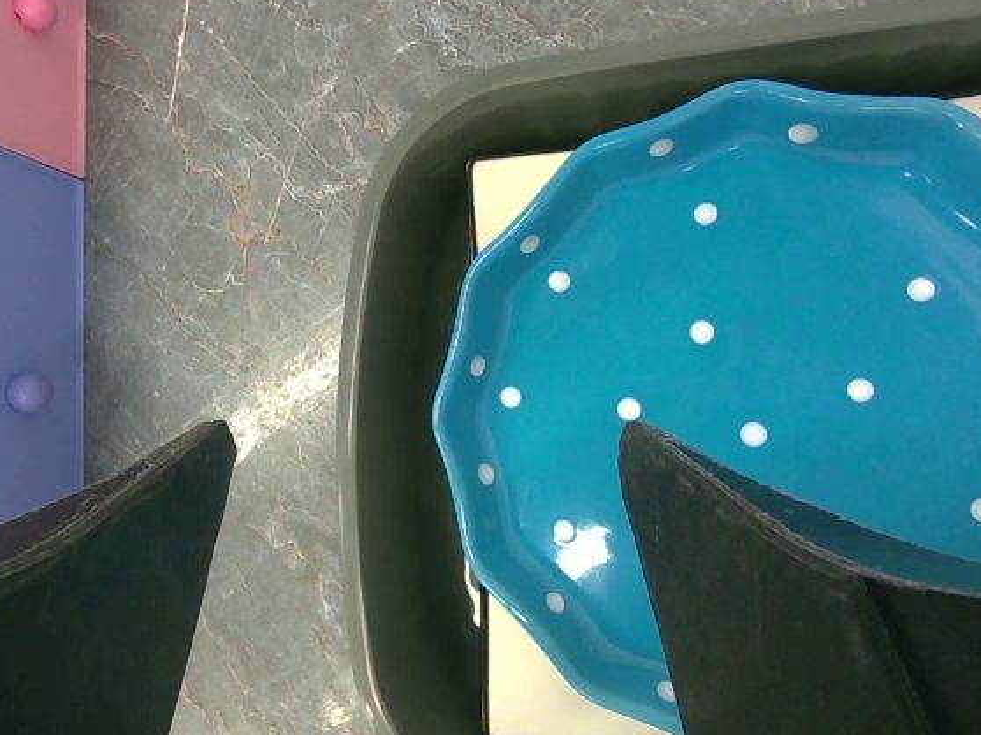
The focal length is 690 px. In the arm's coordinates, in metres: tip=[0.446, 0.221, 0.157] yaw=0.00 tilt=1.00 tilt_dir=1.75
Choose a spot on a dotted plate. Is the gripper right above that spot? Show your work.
Dotted plate: at (755, 271)
Spot straight below the gripper: (497, 433)
Offset right in the image ≈ 0.083 m
Offset up in the image ≈ 0.050 m
Image right, in the arm's axes = (cos(yaw), sin(yaw)) = (cos(0.00), sin(0.00)) = (1.000, 0.000)
Image up, in the arm's axes = (-sin(yaw), cos(yaw)) = (0.000, 1.000)
Move = offset right · image right + offset up · image up = 0.083 · (1.000, 0.000) + 0.050 · (0.000, 1.000) = (0.083, 0.050) m
Goal = tip + move = (0.446, 0.221) + (0.083, 0.050) = (0.529, 0.271) m
Distance to move = √(0.083² + 0.050²) = 0.097 m
Lined up (within 0.02 m)? 0.097 ≥ 0.02, so no
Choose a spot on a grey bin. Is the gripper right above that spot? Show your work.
Grey bin: at (414, 637)
Spot straight below the gripper: (497, 433)
Offset right in the image ≈ -0.035 m
Offset up in the image ≈ -0.075 m
Image right, in the arm's axes = (cos(yaw), sin(yaw)) = (cos(0.00), sin(0.00)) = (1.000, 0.000)
Image up, in the arm's axes = (-sin(yaw), cos(yaw)) = (0.000, 1.000)
Move = offset right · image right + offset up · image up = -0.035 · (1.000, 0.000) + (-0.075) · (0.000, 1.000) = (-0.035, -0.075) m
Goal = tip + move = (0.446, 0.221) + (-0.035, -0.075) = (0.411, 0.146) m
Distance to move = √((-0.035)² + (-0.075)²) = 0.083 m
Lined up (within 0.02 m)? 0.083 ≥ 0.02, so no
